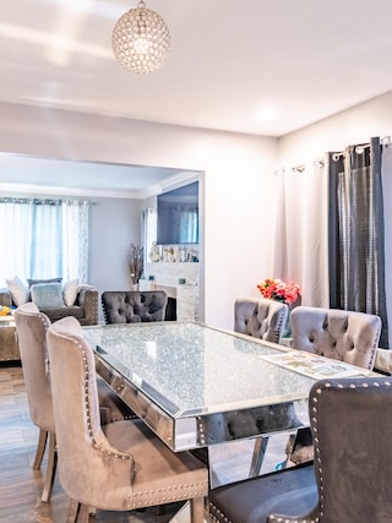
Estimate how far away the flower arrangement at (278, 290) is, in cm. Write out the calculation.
Opposite edges: (257, 284), (300, 297)
Physical size ≈ 39.8 cm
Size in pixels = √((300 - 257)² + (297 - 284)²) = 45 px
Focal length ≈ 410 px
Depth = focal length × physical size / size in pixels = 410 × 39.8 / 45 = 362.6 cm
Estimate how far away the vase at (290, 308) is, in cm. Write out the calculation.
Opposite edges: (298, 294), (284, 338)
Physical size ≈ 42.7 cm
Size in pixels = √((298 - 284)² + (338 - 294)²) = 46 px
Depth = focal length × physical size / size in pixels = 410 × 42.7 / 46 = 380.6 cm
